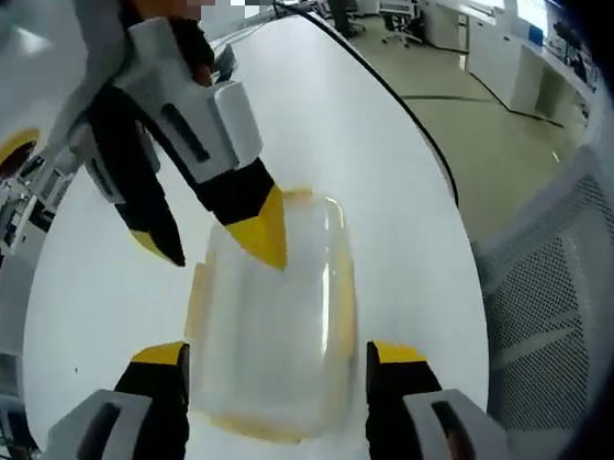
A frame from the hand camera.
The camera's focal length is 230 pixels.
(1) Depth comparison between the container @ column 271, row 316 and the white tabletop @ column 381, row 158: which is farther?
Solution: white tabletop
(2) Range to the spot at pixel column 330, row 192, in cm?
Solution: 26.7
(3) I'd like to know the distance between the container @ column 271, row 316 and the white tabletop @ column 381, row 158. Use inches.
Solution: 8.9
